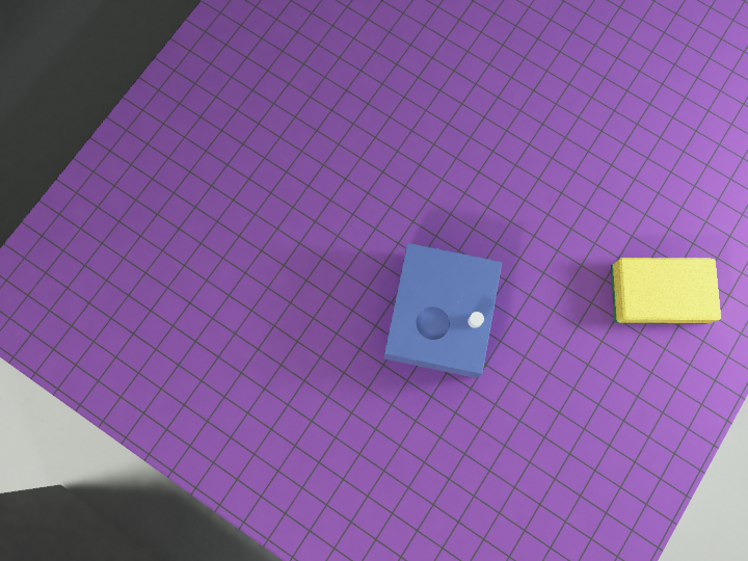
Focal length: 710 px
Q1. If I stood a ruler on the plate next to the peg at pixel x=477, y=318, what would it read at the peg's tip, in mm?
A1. 14

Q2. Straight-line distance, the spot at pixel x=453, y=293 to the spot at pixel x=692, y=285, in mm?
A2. 228

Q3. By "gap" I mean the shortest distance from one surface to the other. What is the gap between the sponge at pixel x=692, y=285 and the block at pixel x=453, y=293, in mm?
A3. 115

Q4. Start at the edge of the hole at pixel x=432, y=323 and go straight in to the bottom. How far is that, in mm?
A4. 5

